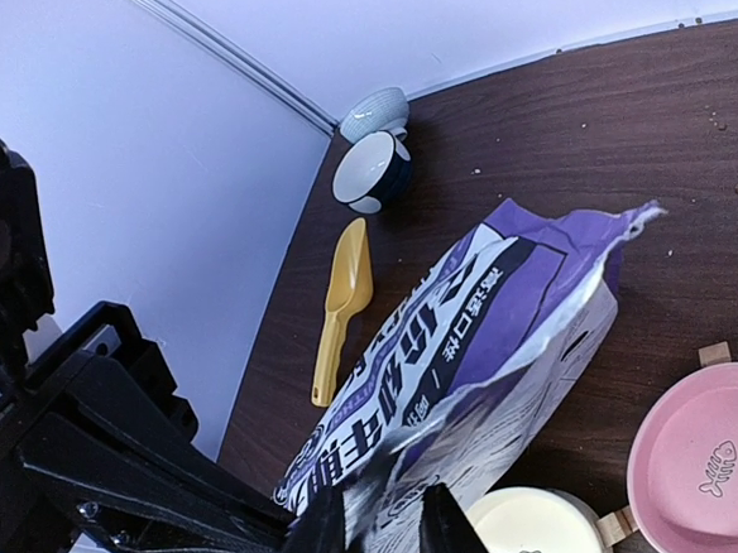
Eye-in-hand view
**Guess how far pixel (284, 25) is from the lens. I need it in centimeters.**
About 61.3cm.

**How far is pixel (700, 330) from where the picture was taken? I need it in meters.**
Pixel (700, 330) sits about 0.252m away.

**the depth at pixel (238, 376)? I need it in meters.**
Maybe 0.731m.

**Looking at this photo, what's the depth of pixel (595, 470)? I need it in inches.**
Approximately 10.6in.

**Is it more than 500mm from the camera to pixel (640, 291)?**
no

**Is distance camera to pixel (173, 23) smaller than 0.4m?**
no

